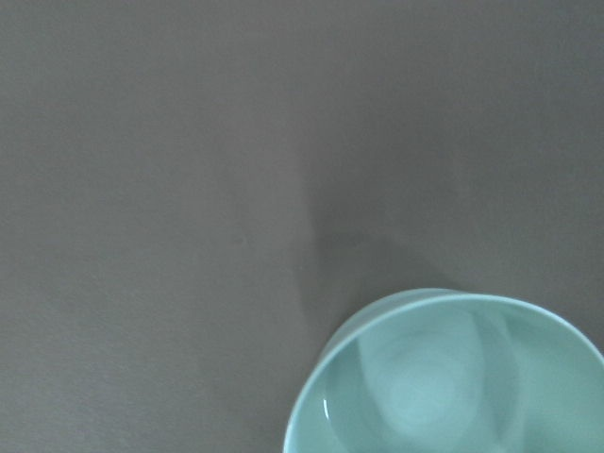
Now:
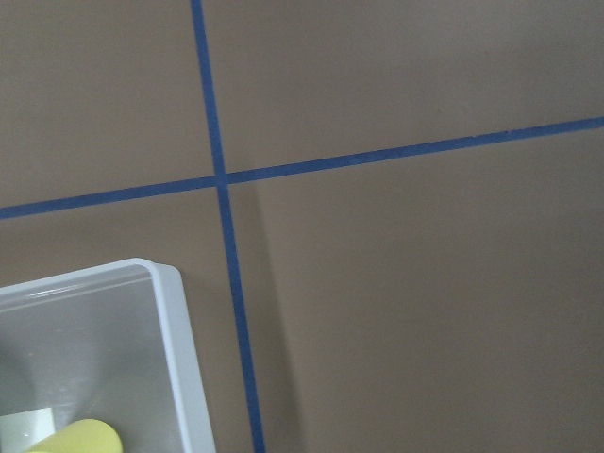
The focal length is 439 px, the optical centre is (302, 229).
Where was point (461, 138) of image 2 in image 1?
out of view
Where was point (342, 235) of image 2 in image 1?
out of view
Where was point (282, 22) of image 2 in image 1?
out of view
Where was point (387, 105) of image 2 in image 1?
out of view
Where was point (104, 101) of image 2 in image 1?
out of view
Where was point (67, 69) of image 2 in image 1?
out of view
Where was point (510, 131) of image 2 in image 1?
out of view
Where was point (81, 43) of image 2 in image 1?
out of view
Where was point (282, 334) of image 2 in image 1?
out of view
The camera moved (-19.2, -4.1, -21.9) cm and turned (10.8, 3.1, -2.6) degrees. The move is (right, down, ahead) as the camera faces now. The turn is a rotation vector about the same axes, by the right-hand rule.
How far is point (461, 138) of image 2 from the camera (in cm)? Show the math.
In image 1: out of view, so can't triangulate
Depth by eye: about 40.3 cm
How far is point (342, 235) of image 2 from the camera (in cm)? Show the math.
In image 1: out of view, so can't triangulate
Depth by eye: about 39.4 cm
